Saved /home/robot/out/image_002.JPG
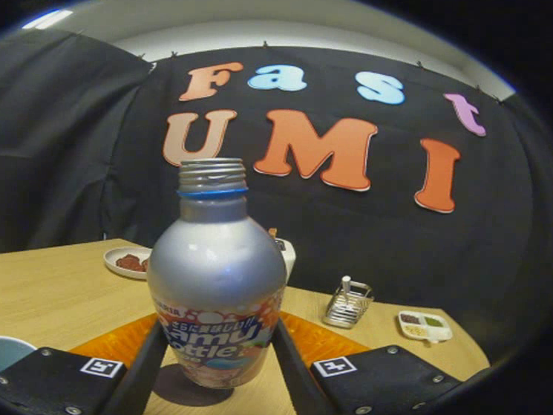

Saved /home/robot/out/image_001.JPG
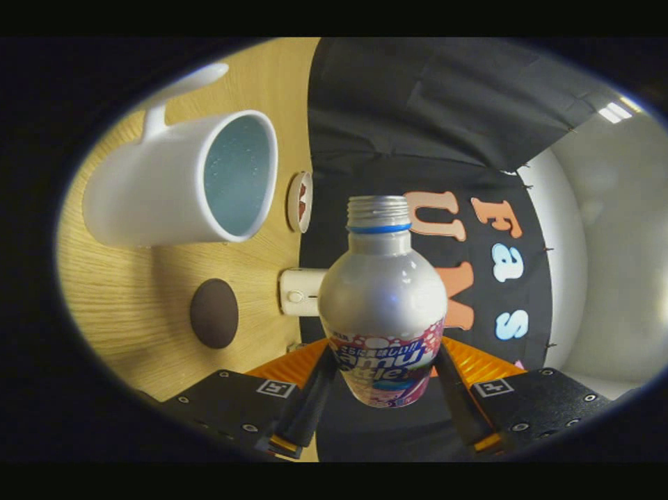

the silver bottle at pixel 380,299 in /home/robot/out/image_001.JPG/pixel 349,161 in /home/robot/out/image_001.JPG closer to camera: the silver bottle at pixel 380,299 in /home/robot/out/image_001.JPG
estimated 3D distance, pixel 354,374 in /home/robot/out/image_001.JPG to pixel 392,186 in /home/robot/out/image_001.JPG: 0.936 meters
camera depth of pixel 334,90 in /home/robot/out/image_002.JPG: 0.743 meters
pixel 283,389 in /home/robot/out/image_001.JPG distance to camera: 0.076 meters
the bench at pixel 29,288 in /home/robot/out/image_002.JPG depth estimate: 0.243 meters
